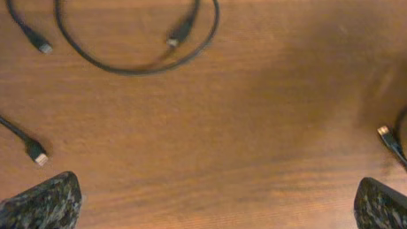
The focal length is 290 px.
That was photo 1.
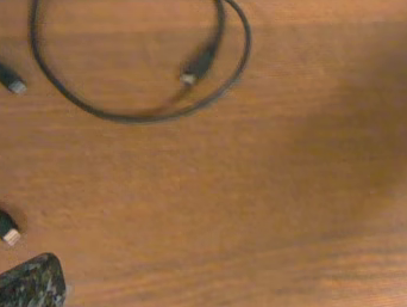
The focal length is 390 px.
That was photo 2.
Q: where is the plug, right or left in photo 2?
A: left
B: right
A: A
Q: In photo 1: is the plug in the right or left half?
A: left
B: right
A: A
